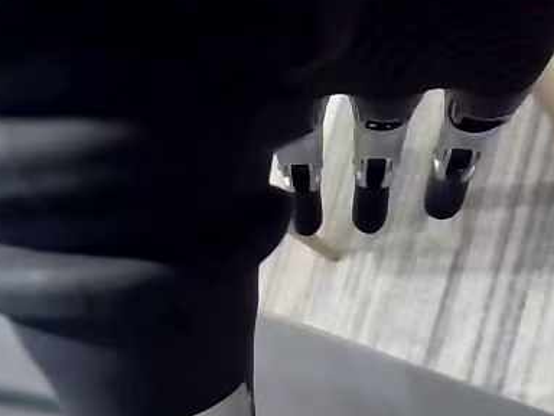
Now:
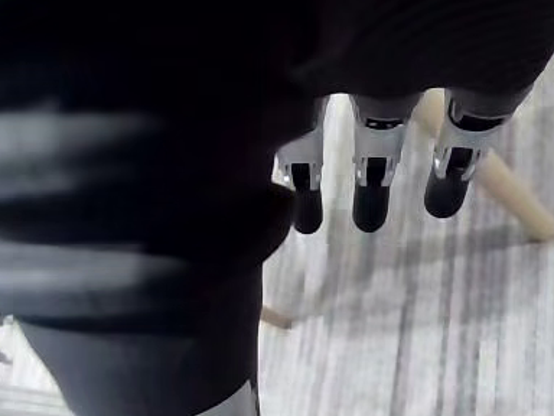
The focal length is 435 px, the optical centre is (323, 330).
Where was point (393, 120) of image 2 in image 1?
on the gripper
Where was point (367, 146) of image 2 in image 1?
on the gripper
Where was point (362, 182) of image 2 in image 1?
on the gripper
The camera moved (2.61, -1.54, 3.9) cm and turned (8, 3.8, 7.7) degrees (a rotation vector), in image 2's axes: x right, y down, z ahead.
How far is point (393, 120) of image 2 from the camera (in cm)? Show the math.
Match in image 1: it moves with the camera, so can't triangulate
Estimated depth ≈ 13.4 cm
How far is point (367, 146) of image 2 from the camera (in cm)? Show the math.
Match in image 1: it moves with the camera, so can't triangulate
Estimated depth ≈ 15.5 cm
